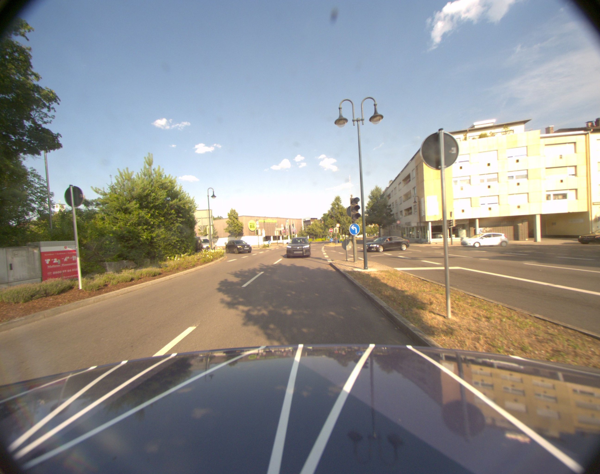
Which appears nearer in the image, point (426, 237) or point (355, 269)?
point (355, 269)

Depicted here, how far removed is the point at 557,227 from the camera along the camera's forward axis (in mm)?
28210

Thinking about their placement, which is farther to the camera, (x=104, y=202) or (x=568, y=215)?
(x=568, y=215)

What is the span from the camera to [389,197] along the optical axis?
54017 mm

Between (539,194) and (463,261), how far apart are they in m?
24.0

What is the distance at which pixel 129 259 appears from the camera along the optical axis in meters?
11.2

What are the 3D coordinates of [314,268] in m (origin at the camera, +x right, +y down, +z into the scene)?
(0.70, 1.51, 10.83)

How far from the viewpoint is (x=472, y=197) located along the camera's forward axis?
1049 inches

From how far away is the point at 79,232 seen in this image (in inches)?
427

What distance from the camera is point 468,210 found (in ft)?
87.8

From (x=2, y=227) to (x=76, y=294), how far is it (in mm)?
7897

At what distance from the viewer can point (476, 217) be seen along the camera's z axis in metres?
26.6

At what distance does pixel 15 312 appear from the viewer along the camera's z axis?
15.6ft

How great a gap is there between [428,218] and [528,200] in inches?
434

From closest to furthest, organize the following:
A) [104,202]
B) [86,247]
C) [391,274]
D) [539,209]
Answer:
[391,274], [86,247], [104,202], [539,209]

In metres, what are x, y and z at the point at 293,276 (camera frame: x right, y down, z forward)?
(-0.32, 1.60, 8.98)

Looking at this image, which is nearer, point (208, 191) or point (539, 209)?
point (208, 191)

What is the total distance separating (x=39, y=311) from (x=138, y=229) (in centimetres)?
801

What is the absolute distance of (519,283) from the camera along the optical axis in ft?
21.6

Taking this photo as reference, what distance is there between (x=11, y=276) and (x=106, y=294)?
11.3ft

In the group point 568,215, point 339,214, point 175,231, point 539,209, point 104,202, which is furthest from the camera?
point 339,214

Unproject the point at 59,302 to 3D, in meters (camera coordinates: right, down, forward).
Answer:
(-6.32, 1.65, 5.51)

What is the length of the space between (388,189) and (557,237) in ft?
108
